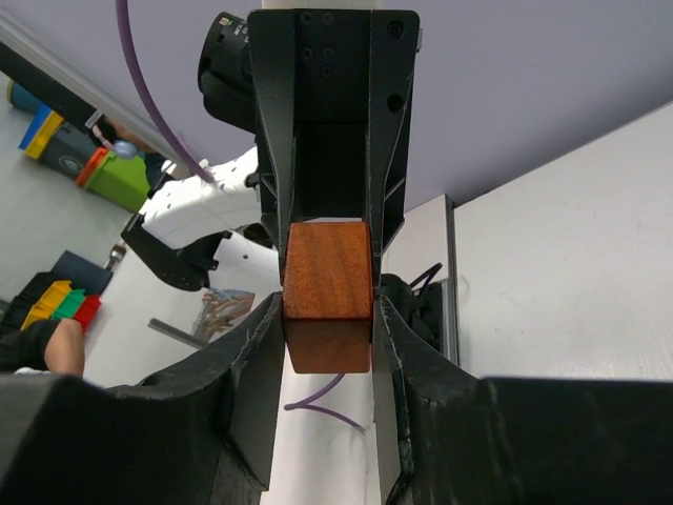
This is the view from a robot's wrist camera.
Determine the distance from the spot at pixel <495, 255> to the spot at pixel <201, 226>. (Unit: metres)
I'd say 0.420 metres.
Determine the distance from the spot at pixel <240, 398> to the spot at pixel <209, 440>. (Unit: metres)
I'd say 0.017 metres.
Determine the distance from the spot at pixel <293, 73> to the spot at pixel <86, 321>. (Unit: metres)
I'd say 2.310 metres.
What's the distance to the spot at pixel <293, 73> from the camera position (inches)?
Its depth is about 7.1 inches.
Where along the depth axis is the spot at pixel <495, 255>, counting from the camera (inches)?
Close to 24.4 inches.
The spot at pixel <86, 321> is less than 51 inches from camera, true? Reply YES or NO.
NO
